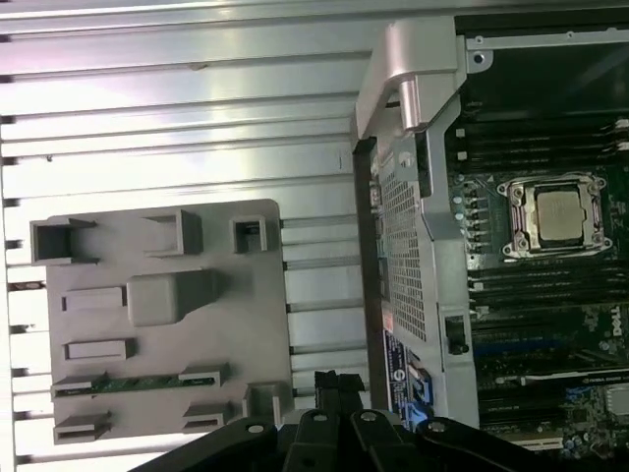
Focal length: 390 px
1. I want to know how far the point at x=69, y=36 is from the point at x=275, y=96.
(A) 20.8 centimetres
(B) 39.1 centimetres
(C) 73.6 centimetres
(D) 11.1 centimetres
(A)
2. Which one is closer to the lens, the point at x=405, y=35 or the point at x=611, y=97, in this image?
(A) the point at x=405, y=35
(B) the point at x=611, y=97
(A)
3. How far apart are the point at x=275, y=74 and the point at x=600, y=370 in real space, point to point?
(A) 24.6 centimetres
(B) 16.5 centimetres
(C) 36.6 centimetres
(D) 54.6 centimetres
(C)
